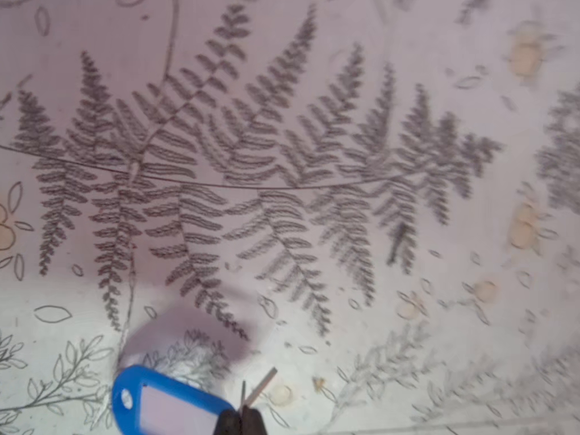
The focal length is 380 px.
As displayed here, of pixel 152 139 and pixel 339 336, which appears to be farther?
pixel 339 336

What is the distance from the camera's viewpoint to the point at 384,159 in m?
0.13

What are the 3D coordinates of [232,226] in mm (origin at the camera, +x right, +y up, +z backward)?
(-19, -3, -122)

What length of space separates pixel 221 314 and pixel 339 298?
4.3 centimetres

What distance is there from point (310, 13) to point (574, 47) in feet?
0.32

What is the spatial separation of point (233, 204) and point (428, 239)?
7.4cm

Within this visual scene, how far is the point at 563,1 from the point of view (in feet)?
0.47

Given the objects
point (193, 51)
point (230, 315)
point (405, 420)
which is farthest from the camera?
point (405, 420)

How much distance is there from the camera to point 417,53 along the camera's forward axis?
129mm

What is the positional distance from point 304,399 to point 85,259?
9.2cm

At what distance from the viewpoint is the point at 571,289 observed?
0.17 m

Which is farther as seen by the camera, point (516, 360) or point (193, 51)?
point (516, 360)

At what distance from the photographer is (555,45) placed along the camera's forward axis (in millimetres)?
145

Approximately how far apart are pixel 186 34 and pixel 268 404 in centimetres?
12.0

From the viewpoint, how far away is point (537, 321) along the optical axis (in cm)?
17.4

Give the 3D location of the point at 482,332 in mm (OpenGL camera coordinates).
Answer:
(76, -43, -165)

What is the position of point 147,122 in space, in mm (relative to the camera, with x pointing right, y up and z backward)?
(-42, 26, -107)

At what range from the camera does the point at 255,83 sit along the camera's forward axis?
11.4 cm

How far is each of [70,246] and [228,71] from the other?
2.67 inches

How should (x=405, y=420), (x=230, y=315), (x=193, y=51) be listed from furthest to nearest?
(x=405, y=420), (x=230, y=315), (x=193, y=51)

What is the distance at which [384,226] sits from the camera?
14.0cm

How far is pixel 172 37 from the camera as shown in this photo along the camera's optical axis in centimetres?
10.4

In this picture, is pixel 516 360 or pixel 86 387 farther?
pixel 516 360
